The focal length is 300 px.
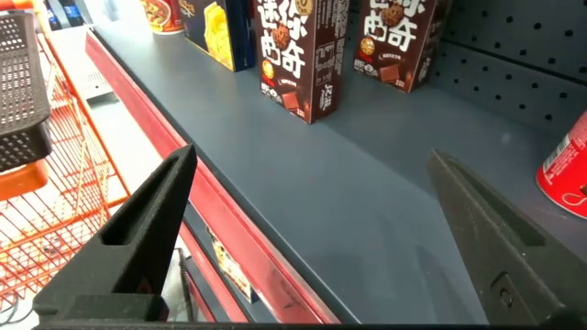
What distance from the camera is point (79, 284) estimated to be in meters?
0.07

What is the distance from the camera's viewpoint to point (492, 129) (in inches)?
13.32

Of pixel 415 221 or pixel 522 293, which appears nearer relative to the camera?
pixel 522 293

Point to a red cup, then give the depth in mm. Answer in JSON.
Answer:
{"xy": [568, 170], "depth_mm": 247}

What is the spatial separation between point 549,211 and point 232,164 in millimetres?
289

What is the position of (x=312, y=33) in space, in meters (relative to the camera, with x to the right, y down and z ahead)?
(0.018, -0.124, 0.286)

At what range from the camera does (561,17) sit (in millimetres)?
283

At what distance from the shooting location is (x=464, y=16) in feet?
1.13

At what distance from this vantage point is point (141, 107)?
14.39 inches

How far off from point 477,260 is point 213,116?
1.073ft

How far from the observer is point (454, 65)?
0.37m

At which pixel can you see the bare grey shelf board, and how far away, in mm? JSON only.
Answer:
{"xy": [368, 211], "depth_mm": 265}

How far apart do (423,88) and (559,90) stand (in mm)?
138

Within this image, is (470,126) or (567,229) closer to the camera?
(567,229)

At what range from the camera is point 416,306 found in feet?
0.68

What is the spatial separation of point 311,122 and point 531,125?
24.4 cm

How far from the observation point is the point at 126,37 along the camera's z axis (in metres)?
0.53

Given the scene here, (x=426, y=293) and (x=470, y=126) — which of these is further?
(x=470, y=126)

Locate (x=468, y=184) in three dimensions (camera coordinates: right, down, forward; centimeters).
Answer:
(5.7, 0.6, 9.9)
